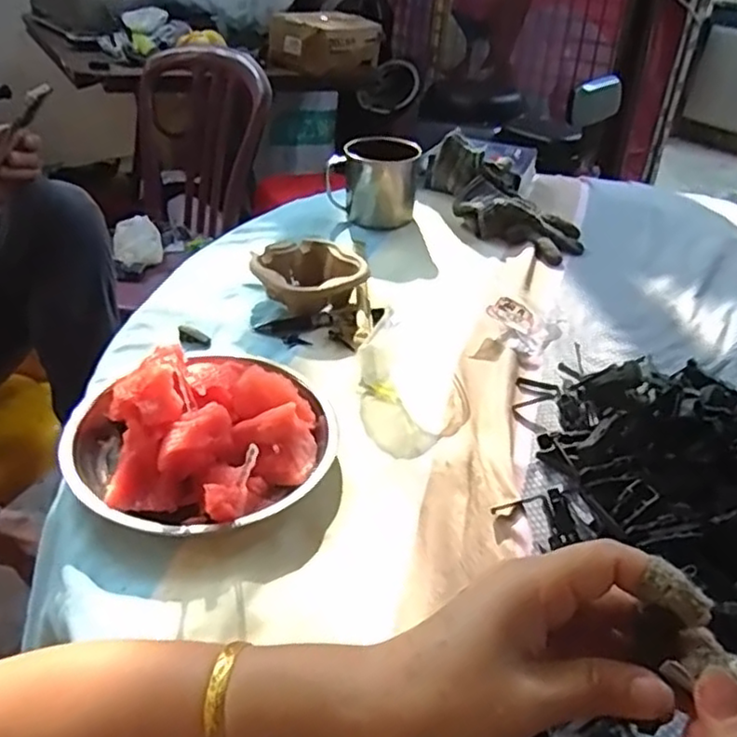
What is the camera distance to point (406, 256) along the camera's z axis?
789mm

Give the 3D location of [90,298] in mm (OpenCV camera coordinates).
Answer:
(-461, -117, 1098)

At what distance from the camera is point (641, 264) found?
0.84m

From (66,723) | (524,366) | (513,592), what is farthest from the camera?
(524,366)

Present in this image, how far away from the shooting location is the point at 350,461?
479 mm

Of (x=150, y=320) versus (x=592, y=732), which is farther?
(x=150, y=320)

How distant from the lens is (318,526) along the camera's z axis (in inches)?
17.21

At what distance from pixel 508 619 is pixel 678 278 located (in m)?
0.69

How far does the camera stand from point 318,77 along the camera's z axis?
208.5 cm

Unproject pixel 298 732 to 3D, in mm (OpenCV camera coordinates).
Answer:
(-28, 143, 260)

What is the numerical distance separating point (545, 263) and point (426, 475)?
0.43 meters

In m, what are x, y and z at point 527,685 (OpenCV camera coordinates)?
(0.055, 0.110, 0.230)

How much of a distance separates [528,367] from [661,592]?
397 mm

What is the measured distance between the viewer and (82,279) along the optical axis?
107.3cm

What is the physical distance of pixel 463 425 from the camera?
53.1cm

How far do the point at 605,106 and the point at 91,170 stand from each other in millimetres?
1652

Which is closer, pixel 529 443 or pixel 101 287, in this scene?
pixel 529 443

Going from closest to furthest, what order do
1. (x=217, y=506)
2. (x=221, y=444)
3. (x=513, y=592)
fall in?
(x=513, y=592), (x=217, y=506), (x=221, y=444)

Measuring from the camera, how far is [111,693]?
0.918ft

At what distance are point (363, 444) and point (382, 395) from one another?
71mm

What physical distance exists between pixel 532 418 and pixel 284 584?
0.859ft

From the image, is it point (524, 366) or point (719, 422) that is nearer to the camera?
point (719, 422)

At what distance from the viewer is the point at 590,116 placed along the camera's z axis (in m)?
1.98
